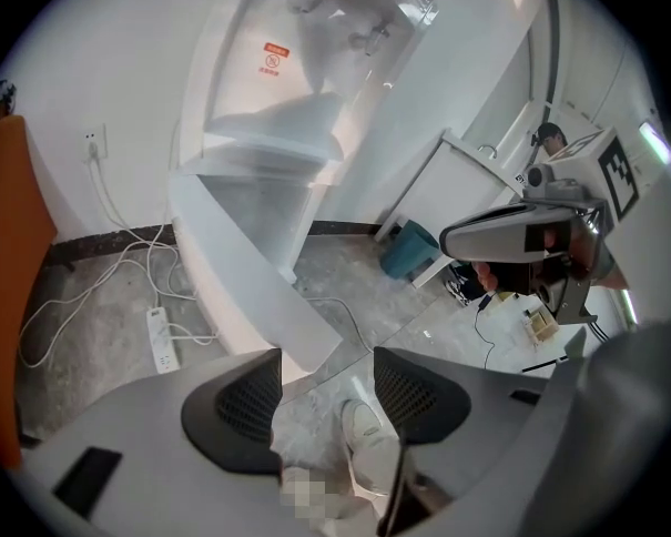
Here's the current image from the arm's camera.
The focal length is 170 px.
How far are the teal bin @ (408,249) and point (306,396) from each other?
a. 757 mm
b. 345 mm
c. 157 mm
a
Depth-wise, which is further back, point (348,128) or the teal bin @ (408,249)?
a. point (348,128)
b. the teal bin @ (408,249)
b
Need the closer of point (365,370) and point (364,186) to the camera.
a. point (364,186)
b. point (365,370)
b
